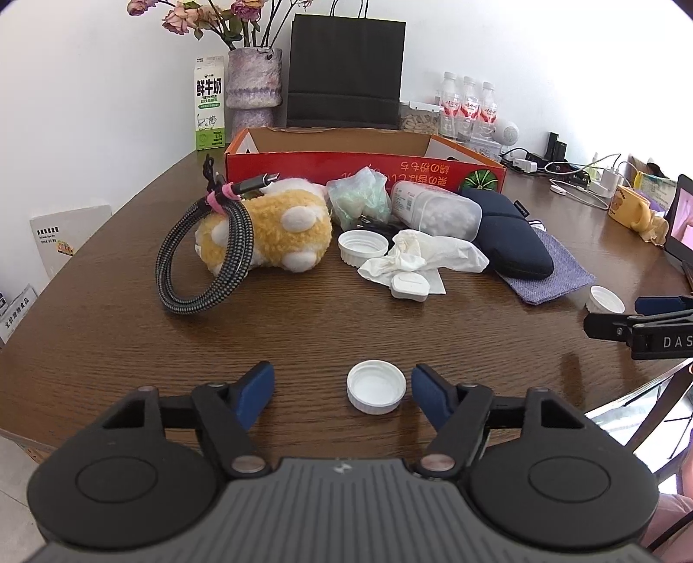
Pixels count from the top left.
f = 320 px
**Question:** How far off is the spot at <250, 84> from whoever took this picture, in metres? Round it.
**Answer:** 0.57

**Question:** How much distance separates the camera from the spot at <452, 224>, in metres? Round it.
**Answer:** 0.27

**Question:** depth of the spot at <600, 336>
Give it in metres. Round it.
**Answer:** 0.17

**Question:** Could you estimate how much farther the spot at <383, 158> is from the camera than the spot at <421, 295>, in metres? Round it.
**Answer:** 0.09

**Question:** Estimate the distance between the camera and the spot at <125, 265>. Give it in metres. Round it.
**Answer:** 0.24

